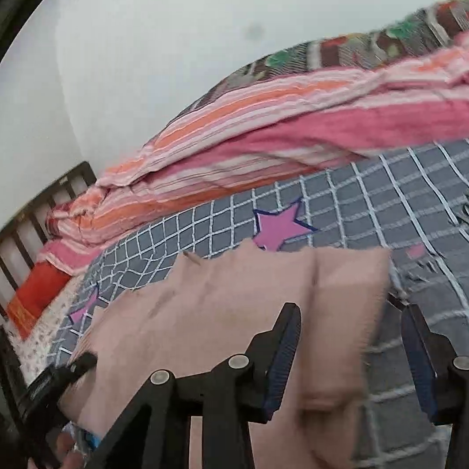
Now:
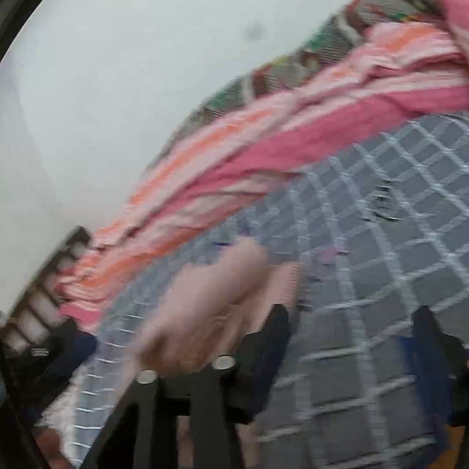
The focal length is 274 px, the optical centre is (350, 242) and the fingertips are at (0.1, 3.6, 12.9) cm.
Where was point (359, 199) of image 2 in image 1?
[443, 200]
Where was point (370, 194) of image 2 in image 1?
[456, 198]
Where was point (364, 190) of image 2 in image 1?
[445, 192]
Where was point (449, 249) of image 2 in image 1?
out of view
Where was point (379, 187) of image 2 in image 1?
[467, 193]
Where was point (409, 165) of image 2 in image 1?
out of view
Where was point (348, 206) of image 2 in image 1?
[431, 205]
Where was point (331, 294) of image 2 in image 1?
[442, 297]
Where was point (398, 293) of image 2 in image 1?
out of view
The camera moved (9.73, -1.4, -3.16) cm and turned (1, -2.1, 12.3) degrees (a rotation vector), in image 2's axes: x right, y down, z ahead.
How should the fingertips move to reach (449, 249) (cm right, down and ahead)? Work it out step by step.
Same point in image 1: out of view, so can't triangulate
Estimated depth ≈ 20.7 cm
Right of the camera ≈ 7.8 cm
Down from the camera ≈ 0.5 cm
Offset = (right, down, depth) - fingertips = (7.8, 0.5, 20.7) - (0.1, 3.6, 12.9) = (7.7, -3.1, 7.8) cm
If I closed now, would that point be between the fingertips? no
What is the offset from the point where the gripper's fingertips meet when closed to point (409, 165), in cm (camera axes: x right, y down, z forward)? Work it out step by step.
Same point in image 1: out of view, so can't triangulate
Estimated depth ≈ 33.1 cm
Right of the camera ≈ 7.4 cm
Down from the camera ≈ -9.7 cm
Offset = (right, down, depth) - fingertips = (7.4, -9.7, 33.1) - (0.1, 3.6, 12.9) = (7.3, -13.3, 20.2) cm
If I closed now, would that point be between the fingertips? no
